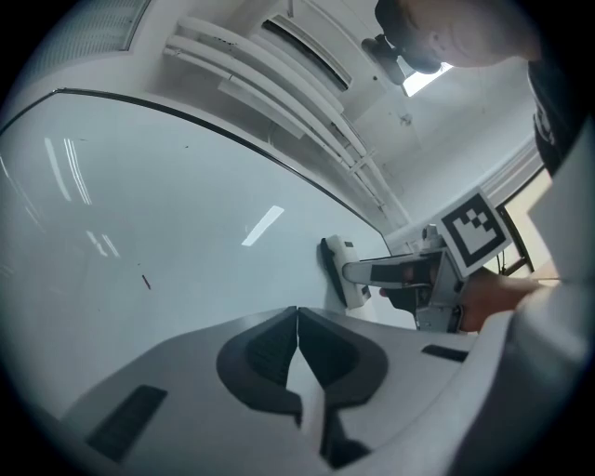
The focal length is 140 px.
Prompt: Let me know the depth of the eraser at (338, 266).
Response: around 19.8cm

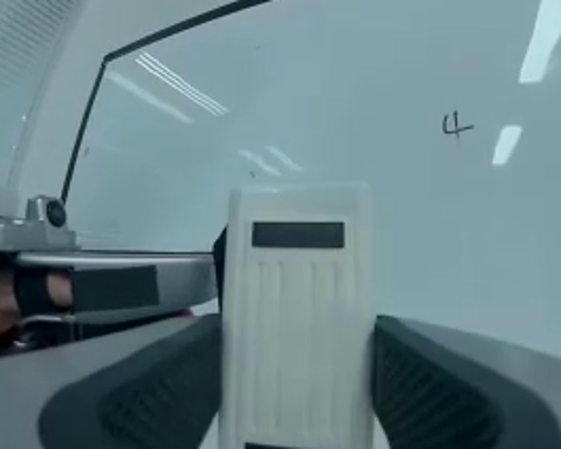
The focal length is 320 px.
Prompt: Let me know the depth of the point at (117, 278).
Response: around 14.4cm

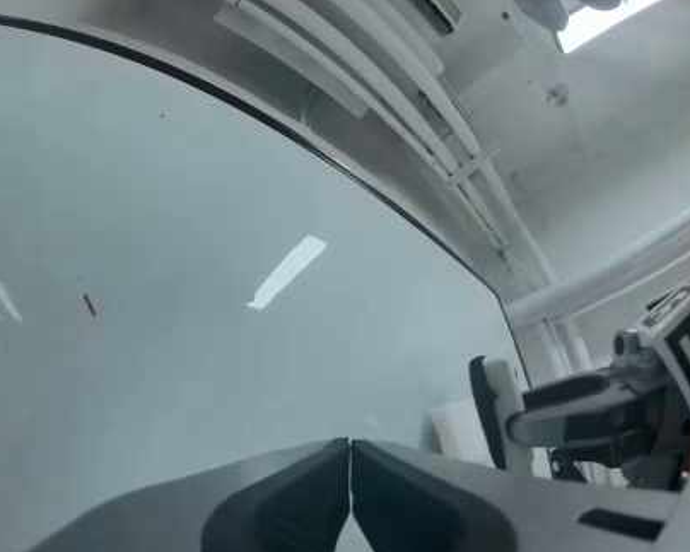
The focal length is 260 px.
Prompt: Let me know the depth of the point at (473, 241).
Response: around 247.5cm

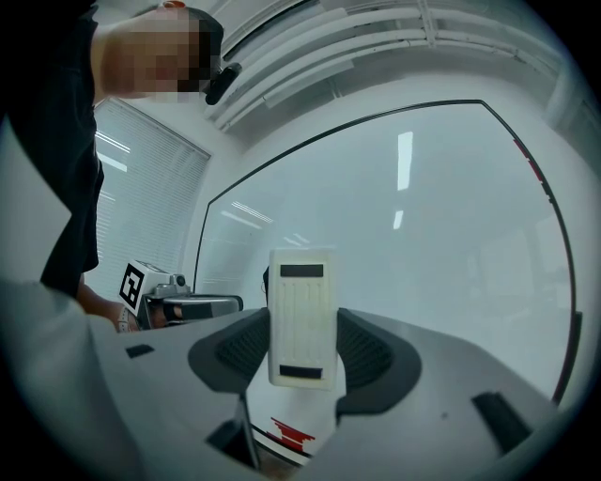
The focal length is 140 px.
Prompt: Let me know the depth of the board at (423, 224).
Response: around 19.4cm

